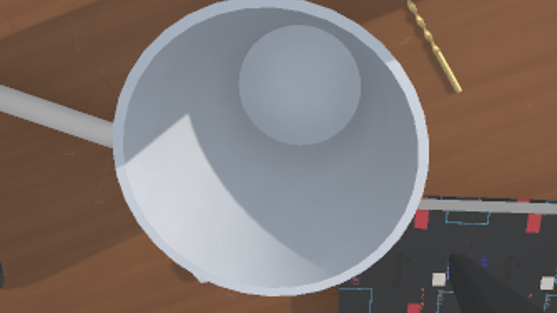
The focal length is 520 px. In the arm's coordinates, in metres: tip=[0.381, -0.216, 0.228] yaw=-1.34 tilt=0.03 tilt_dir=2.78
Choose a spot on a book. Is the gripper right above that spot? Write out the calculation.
Book: at (539, 253)
Going straight down, the gripper lands at: (295, 98)
Gap right in the image ≈ 0.118 m
Gap up in the image ≈ -0.076 m
Image right, in the arm's axes = (cos(yaw), sin(yaw)) = (cos(-1.34), sin(-1.34)) = (0.229, -0.973)
Image up, in the arm's axes = (-sin(yaw), cos(yaw)) = (0.973, 0.229)
Move = gap right × image right + gap up × image up = 0.118 × (0.229, -0.973) + (-0.076) × (0.973, 0.229) = (-0.047, -0.132) m
New position = tip + move = (0.381, -0.216) + (-0.047, -0.132) = (0.334, -0.348) m
Distance to move = √((-0.047)² + (-0.132)²) = 0.140 m
Lined up (within 0.02 m)? 0.140 ≥ 0.02, so no
